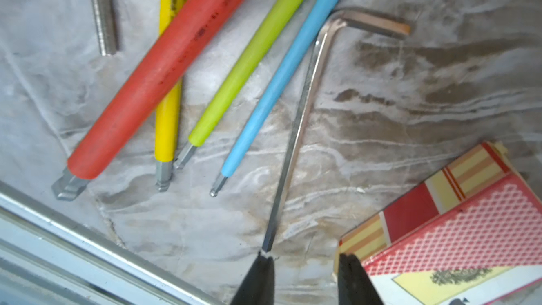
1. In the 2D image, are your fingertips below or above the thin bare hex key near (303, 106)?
The fingertips appear below the thin bare hex key near (303, 106) in the 2D image.
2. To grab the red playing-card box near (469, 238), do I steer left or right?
Easy: right.
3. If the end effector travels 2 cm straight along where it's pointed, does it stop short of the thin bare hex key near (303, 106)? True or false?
True
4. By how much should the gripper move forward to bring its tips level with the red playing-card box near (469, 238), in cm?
Approx. 2.3 cm.
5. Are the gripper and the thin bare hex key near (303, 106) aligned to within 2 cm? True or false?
False
